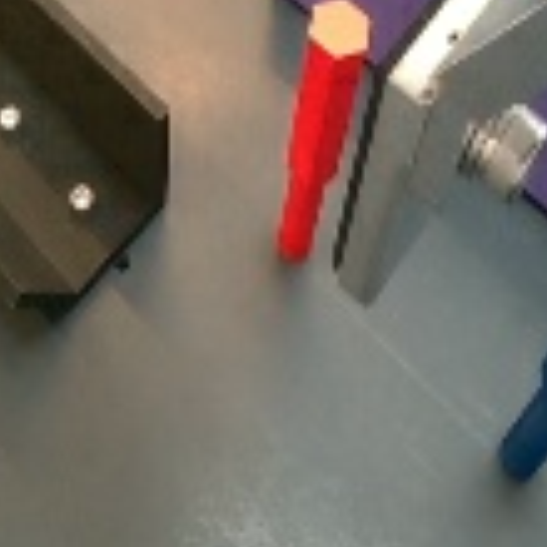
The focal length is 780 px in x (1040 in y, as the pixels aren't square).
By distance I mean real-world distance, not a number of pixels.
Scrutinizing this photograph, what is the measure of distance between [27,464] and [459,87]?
237mm

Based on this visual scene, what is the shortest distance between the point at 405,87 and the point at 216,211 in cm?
25.2

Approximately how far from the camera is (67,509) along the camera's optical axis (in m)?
0.292

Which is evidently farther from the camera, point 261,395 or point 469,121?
point 261,395

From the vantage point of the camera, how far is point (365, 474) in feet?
1.036

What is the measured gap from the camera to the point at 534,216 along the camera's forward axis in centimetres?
38.0

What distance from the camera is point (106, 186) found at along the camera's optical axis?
0.348 meters

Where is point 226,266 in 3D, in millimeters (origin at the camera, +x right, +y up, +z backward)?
(-22, 3, -346)

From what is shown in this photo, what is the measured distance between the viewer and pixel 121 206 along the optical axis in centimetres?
34.5

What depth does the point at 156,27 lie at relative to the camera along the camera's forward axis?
0.401 m

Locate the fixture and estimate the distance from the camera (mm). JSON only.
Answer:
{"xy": [32, 146], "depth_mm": 351}

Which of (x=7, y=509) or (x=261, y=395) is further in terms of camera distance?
(x=261, y=395)

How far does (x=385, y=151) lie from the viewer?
0.383 feet

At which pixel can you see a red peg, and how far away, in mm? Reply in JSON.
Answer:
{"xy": [315, 131], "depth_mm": 292}

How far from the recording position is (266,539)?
0.299m

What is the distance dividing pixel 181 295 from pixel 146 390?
3.7cm

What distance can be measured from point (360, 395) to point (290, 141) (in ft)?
0.278

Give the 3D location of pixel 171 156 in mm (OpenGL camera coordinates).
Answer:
(-49, 42, -367)
